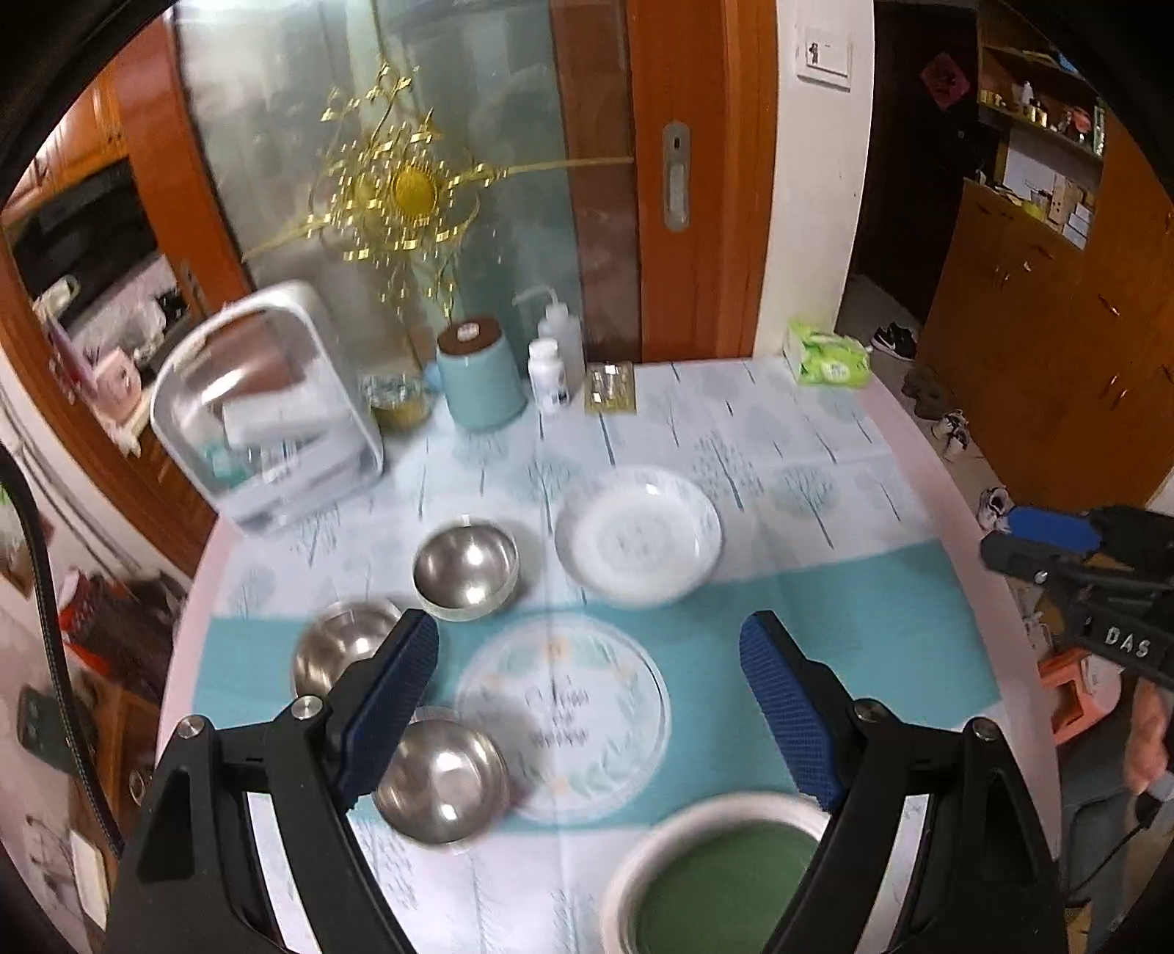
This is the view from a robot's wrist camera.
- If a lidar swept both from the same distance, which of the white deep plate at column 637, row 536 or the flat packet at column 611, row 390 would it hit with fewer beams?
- the flat packet
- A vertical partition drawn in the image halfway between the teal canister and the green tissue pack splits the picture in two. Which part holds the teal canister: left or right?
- left
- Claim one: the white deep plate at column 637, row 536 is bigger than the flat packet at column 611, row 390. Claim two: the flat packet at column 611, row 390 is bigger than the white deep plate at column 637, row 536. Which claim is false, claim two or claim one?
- claim two
